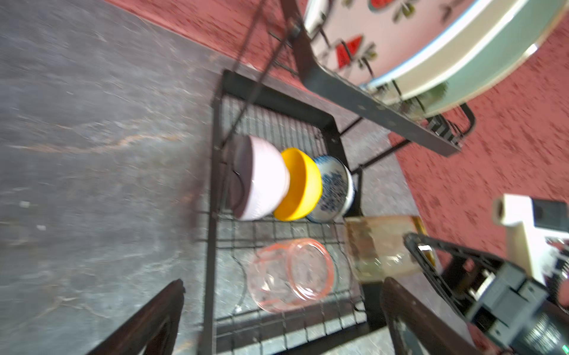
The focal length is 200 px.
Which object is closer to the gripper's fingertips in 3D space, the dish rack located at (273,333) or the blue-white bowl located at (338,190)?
The dish rack
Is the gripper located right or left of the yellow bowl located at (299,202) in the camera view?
Left
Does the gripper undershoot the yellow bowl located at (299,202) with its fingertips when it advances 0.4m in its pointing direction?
No
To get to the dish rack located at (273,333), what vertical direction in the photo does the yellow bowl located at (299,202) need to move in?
Down
